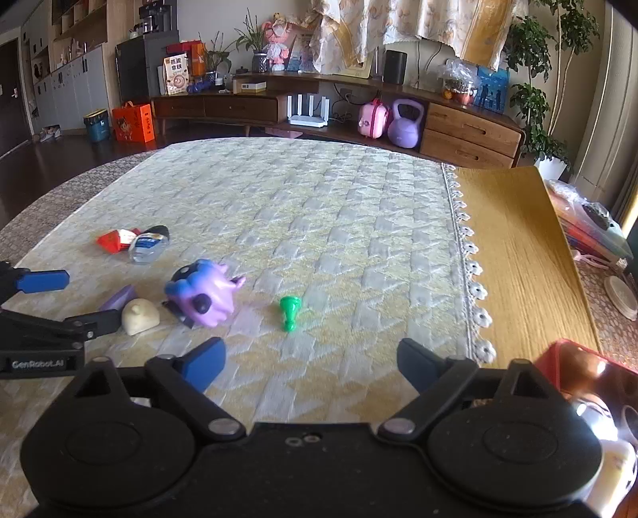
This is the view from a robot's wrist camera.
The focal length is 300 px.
Checking: how far is pixel x=285, y=50 from my camera right now?
Answer: About 1.52 m
what depth is the green pawn at
Answer: About 0.22 m
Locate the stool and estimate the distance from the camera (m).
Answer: Not visible
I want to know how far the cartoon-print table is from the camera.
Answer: Not in this picture
